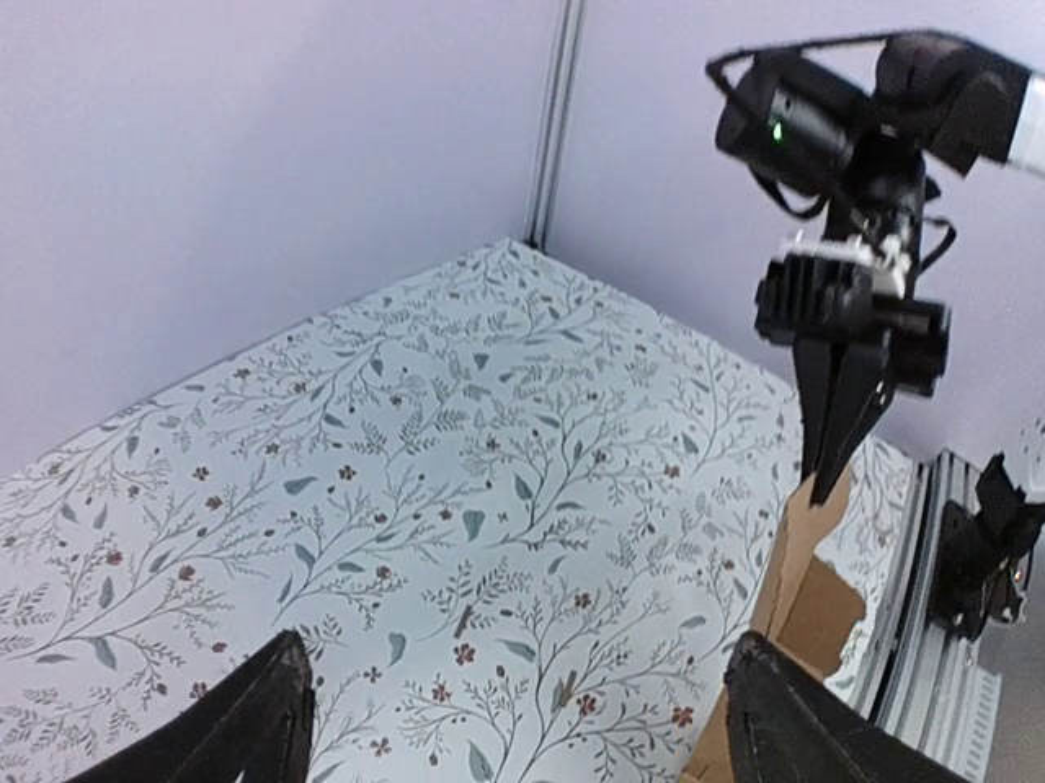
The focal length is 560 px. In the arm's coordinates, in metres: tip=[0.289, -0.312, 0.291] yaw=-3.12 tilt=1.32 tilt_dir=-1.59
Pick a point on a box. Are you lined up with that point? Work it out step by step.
Box: at (809, 588)
Spot straight below the gripper: below the picture
Gap right in the picture ≈ 0.186 m
Gap up in the picture ≈ 0.098 m
Picture right, in the arm's axes = (cos(yaw), sin(yaw)) = (cos(-3.12), sin(-3.12)) = (-1.000, -0.022)
Picture up, in the arm's axes = (-sin(yaw), cos(yaw)) = (0.022, -1.000)
Move = gap right × picture right + gap up × picture up = 0.186 × (-1.000, -0.022) + 0.098 × (0.022, -1.000) = (-0.184, -0.102) m
New position = tip + move = (0.289, -0.312) + (-0.184, -0.102) = (0.105, -0.414) m
Length of the move = √((-0.184)² + (-0.102)²) = 0.210 m
Lined up (within 0.02 m)? 0.210 ≥ 0.02, so no
